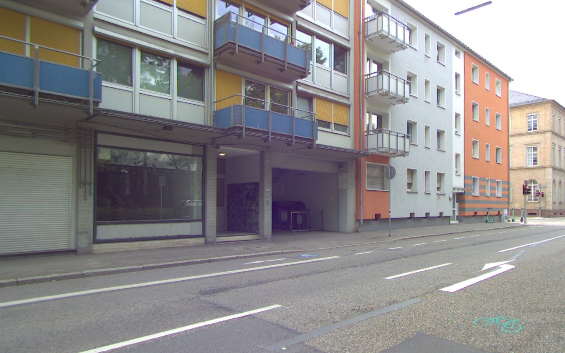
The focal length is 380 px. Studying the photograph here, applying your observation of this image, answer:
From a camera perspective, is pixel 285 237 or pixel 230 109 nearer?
pixel 230 109

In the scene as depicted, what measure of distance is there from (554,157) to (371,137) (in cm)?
4420

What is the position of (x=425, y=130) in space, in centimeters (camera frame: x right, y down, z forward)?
(907, -277, 2413)

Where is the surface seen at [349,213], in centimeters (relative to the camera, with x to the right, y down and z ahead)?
(327, 174, 1858)

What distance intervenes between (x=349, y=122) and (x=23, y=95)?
13.8m

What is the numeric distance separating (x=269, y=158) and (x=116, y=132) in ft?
20.2

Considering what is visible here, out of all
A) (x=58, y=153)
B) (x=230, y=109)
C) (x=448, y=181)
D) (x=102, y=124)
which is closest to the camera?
(x=58, y=153)

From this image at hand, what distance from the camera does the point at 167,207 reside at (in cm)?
1499

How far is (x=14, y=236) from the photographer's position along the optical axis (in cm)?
946

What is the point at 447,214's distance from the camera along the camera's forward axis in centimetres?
2612

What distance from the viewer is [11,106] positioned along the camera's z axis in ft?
30.5

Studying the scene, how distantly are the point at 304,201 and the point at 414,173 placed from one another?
7.23m

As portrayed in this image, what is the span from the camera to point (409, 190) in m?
22.2

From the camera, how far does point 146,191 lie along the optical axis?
16525 millimetres

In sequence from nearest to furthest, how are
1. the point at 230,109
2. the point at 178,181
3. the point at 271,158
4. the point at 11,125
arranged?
the point at 11,125
the point at 230,109
the point at 178,181
the point at 271,158

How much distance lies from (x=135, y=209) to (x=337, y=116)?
10.3 metres

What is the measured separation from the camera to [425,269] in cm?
816

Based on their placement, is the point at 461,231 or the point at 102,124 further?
the point at 461,231

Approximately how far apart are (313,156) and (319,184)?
2.54 meters

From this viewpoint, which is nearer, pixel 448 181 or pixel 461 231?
pixel 461 231

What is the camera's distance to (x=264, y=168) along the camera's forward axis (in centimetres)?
1494

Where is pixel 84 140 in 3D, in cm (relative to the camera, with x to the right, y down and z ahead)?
(-546, -94, 1051)

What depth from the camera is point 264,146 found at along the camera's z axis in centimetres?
1500
